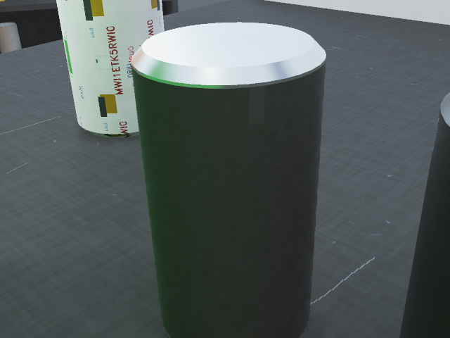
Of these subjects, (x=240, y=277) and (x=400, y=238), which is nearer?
(x=240, y=277)

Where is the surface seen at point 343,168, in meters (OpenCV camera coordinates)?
(0.080, 0.000, 0.349)

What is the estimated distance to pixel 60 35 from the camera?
1768 millimetres

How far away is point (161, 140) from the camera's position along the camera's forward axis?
166mm

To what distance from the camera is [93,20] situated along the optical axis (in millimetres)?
355

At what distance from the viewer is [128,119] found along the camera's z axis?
15.41 inches

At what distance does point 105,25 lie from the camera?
35.7 centimetres

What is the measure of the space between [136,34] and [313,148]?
9.07 inches

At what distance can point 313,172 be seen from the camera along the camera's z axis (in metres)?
0.180

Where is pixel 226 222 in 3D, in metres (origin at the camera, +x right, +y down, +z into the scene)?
(0.001, 0.018, 0.171)

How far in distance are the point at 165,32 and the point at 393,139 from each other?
24.7cm

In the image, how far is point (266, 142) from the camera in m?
0.159

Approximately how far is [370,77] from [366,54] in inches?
3.24

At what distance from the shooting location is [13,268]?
10.45 inches

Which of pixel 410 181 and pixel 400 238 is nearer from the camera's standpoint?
pixel 400 238

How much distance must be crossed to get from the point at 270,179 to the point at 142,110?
0.155 feet

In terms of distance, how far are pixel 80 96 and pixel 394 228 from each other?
24.5 cm

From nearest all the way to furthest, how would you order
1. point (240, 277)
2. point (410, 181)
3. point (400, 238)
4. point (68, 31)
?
1. point (240, 277)
2. point (400, 238)
3. point (410, 181)
4. point (68, 31)

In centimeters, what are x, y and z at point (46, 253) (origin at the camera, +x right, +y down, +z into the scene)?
(-9.5, 4.5, 27.5)

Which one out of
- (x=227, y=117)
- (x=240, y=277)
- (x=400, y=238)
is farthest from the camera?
(x=400, y=238)

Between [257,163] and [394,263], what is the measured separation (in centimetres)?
13.3

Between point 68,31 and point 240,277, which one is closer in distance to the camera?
point 240,277

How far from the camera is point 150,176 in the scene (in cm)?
18.0
